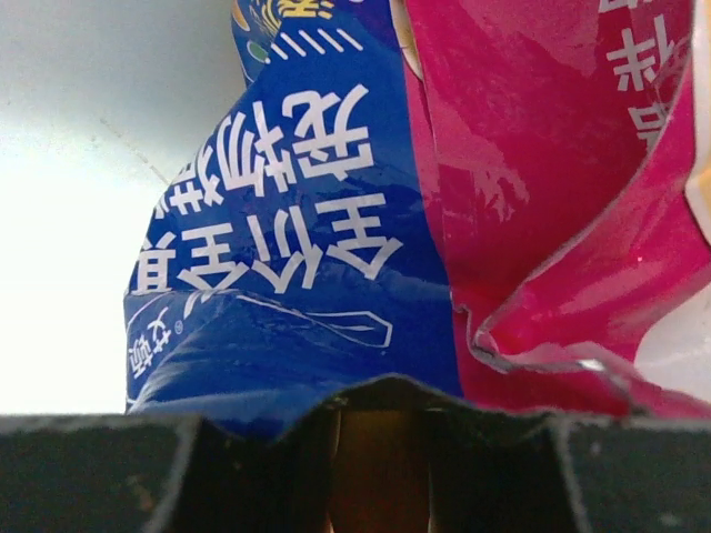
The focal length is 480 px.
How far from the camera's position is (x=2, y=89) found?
13.6 cm

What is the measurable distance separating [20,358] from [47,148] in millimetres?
73

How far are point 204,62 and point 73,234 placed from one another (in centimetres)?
7.6

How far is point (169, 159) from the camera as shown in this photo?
0.604 feet

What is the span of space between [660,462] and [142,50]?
7.03 inches

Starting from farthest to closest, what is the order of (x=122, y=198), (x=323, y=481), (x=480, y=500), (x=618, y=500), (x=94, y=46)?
1. (x=122, y=198)
2. (x=94, y=46)
3. (x=323, y=481)
4. (x=480, y=500)
5. (x=618, y=500)

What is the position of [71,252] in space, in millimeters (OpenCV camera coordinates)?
(-96, -5, 169)

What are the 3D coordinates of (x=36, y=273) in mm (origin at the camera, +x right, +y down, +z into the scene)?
(-104, 2, 163)

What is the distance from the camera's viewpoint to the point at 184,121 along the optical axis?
0.182 m

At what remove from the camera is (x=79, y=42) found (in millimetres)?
145

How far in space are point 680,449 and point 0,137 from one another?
6.67 inches

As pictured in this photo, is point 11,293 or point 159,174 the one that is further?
point 159,174

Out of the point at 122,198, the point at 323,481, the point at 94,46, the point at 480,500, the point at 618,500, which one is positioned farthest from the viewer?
the point at 122,198

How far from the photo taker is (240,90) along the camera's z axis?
19.7 centimetres

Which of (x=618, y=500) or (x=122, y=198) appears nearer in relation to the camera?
(x=618, y=500)

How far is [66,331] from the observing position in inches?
7.05

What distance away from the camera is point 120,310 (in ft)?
0.635

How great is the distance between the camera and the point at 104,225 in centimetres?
17.5

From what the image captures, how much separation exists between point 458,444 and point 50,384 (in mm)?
174

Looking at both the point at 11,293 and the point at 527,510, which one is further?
the point at 11,293

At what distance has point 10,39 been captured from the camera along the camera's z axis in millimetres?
133

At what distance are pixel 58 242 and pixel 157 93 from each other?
0.197 feet

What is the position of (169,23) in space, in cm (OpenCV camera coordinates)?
(-6.2, -8.1, 16.3)
